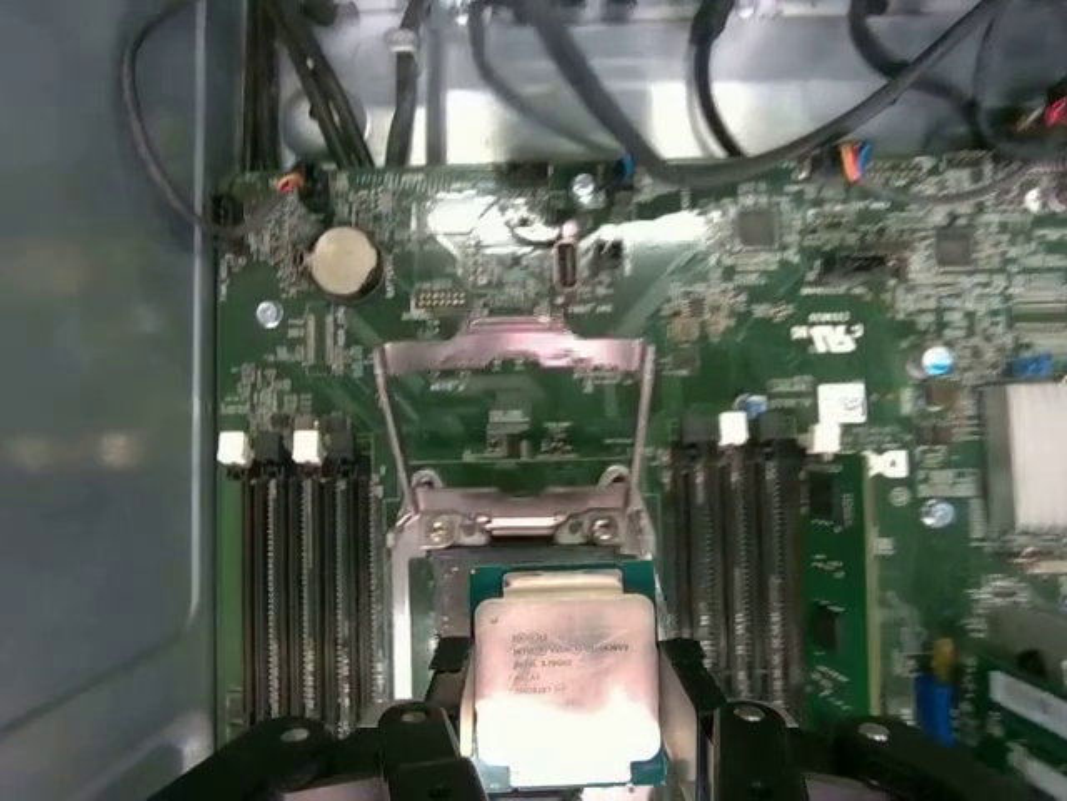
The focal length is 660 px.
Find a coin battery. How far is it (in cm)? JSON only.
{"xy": [345, 257], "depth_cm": 19.2}
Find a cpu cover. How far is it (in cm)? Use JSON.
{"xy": [509, 354], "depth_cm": 19.5}
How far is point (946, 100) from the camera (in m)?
0.197
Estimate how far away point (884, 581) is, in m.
0.189
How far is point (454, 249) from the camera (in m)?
0.198
